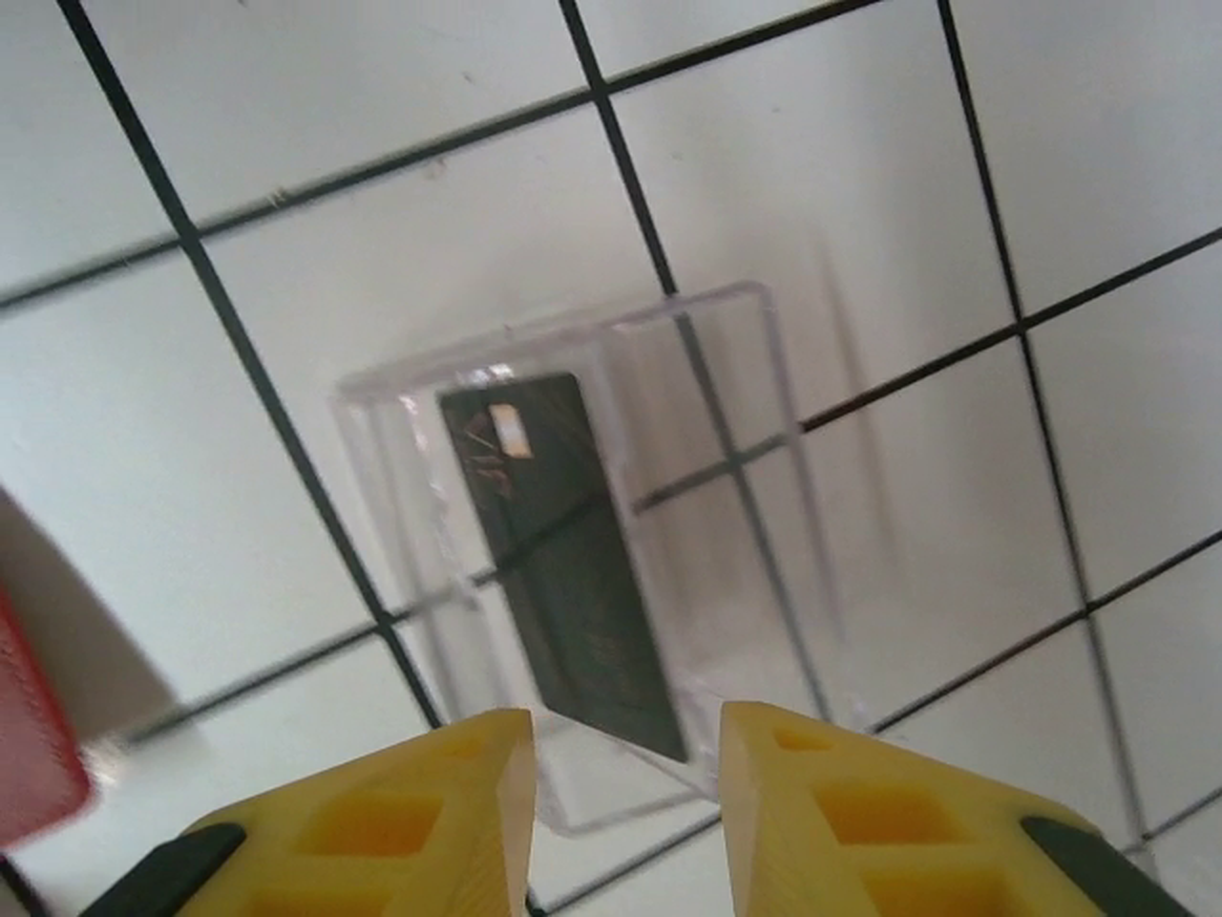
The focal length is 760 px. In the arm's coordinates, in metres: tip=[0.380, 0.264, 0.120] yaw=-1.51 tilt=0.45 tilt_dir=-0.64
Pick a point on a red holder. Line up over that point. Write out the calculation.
Red holder: at (29, 755)
Where the gripper would land: (510, 568)
Error right in the picture ≈ -0.105 m
Error up in the picture ≈ -0.035 m
Picture right, in the arm's axes = (cos(yaw), sin(yaw)) = (cos(-1.51), sin(-1.51)) = (0.061, -0.998)
Picture up, in the arm's axes = (-sin(yaw), cos(yaw)) = (0.998, 0.061)
Move = error right × picture right + error up × picture up = -0.105 × (0.061, -0.998) + (-0.035) × (0.998, 0.061) = (-0.041, 0.103) m
Target = tip + move = (0.380, 0.264) + (-0.041, 0.103) = (0.339, 0.367) m
Length of the move = √((-0.041)² + 0.103²) = 0.111 m
Lined up before moving (within 0.02 m)? 0.111 ≥ 0.02, so no
